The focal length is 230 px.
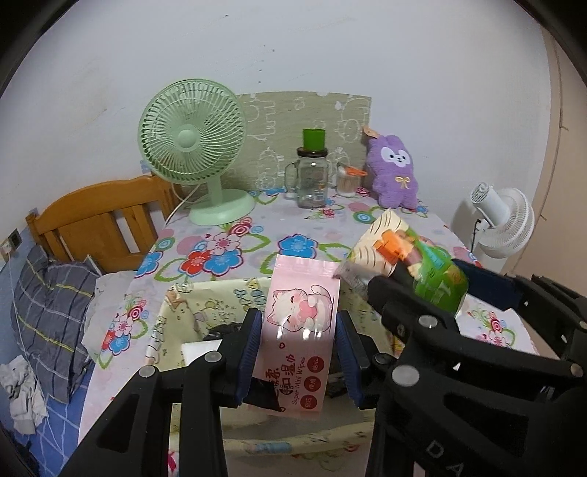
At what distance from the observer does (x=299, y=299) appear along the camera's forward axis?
0.12 meters

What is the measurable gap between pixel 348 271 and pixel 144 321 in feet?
1.03

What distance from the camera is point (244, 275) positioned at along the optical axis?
0.35 m

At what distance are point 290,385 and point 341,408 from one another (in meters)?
0.12

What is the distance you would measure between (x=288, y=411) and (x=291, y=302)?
6.0 cm

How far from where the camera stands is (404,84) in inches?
17.68

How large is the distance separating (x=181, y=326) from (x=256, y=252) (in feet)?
0.72

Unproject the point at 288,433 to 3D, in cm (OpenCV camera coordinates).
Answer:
(-0.7, 17.0, 16.8)

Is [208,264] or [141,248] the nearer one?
[208,264]

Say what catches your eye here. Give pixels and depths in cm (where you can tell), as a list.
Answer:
- green desk fan [194,147]: 33.2 cm
- pink cat-print wipes pack [298,341]: 11.0 cm
- cream fabric basket [206,290]: 20.6 cm
- lidded glass mug [311,176]
- small jar [346,184]: 56.2 cm
- bed headboard [99,220]

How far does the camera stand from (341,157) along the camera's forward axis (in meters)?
0.59

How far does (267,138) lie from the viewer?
543mm

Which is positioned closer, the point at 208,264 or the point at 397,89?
the point at 208,264

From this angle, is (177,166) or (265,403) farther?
(177,166)

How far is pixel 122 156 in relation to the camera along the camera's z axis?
0.48 m

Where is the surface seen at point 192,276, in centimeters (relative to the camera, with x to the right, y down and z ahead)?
(-17.5, 3.3, 35.3)

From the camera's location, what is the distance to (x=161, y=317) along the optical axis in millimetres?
173

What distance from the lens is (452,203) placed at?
0.71m
